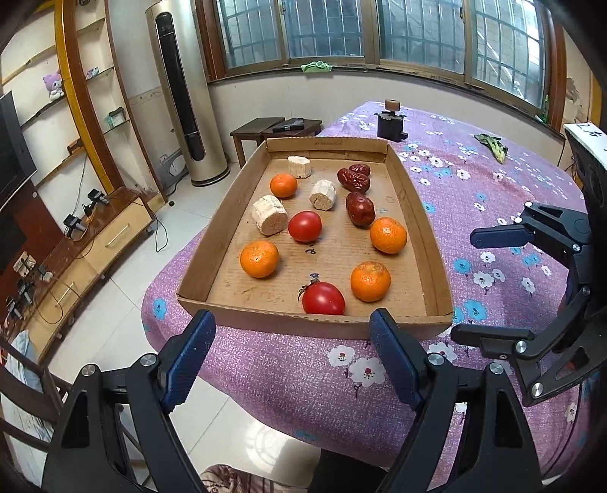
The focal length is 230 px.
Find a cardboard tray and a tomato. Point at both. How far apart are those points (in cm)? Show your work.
Cardboard tray: pixel (216, 284), depth ≈ 21.0 cm
Tomato: pixel (323, 298), depth ≈ 15.8 cm
Offset across the image ≈ 9.3 cm
Depth offset = 21.0 - 15.8 = 5.2 cm
Distance = √(offset across the image² + depth offset²) = √(9.3² + 5.2²) = 10.7 cm
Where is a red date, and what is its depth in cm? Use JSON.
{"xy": [355, 182], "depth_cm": 27.4}
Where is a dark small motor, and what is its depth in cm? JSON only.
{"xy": [389, 122], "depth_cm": 40.7}
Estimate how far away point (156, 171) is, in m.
1.74
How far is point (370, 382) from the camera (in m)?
0.14
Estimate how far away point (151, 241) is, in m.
1.48
